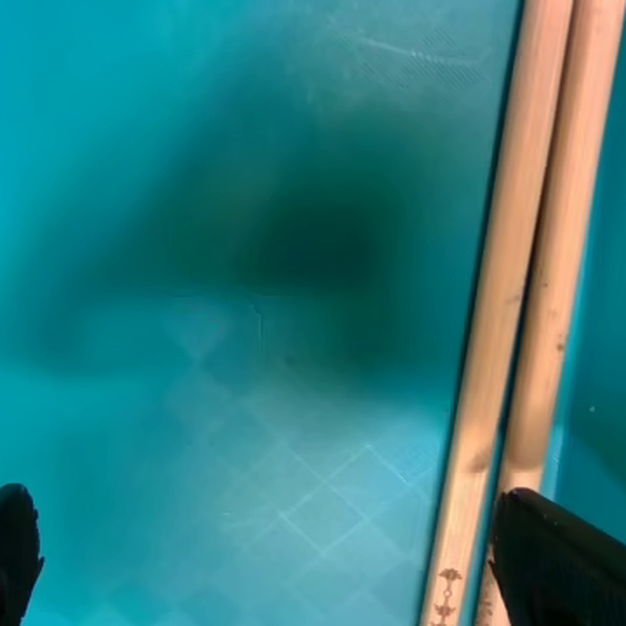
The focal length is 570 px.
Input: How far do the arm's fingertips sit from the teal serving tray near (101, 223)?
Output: approximately 6.4 centimeters
